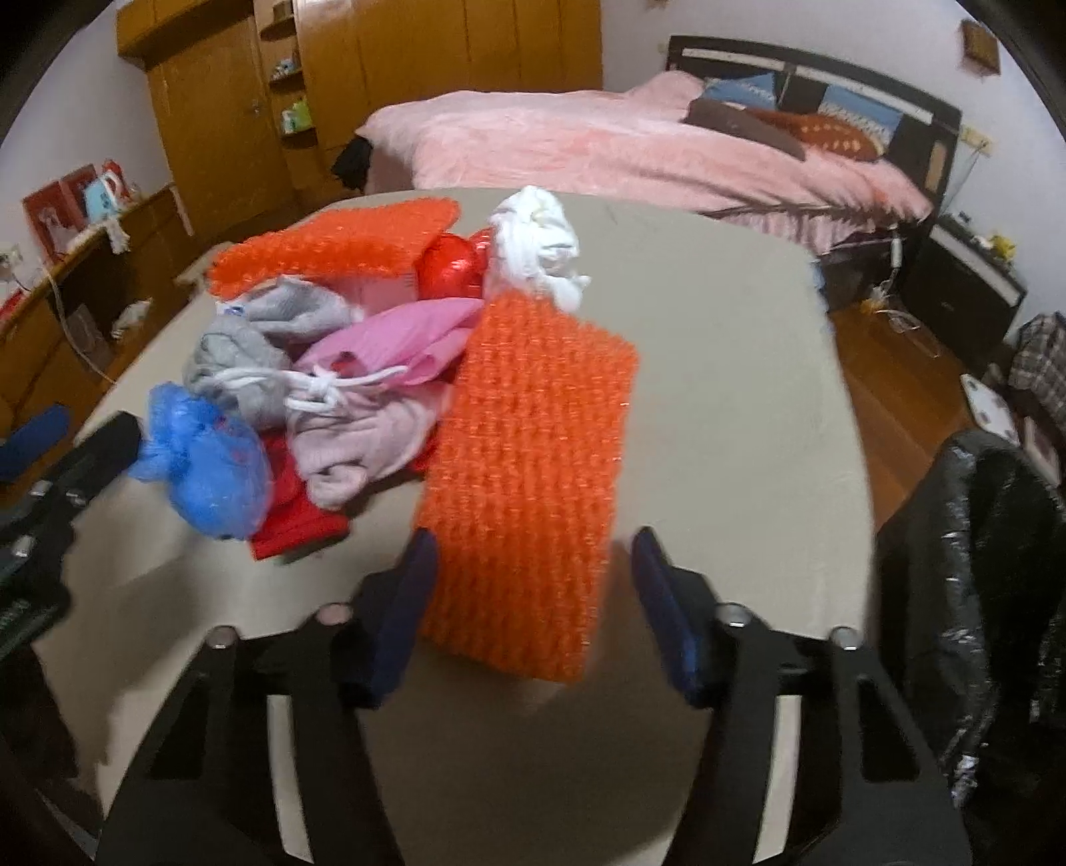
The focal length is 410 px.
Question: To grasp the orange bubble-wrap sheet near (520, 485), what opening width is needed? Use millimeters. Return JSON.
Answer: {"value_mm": 57}

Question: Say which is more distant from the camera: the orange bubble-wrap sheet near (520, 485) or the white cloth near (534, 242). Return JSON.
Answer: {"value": "white cloth"}

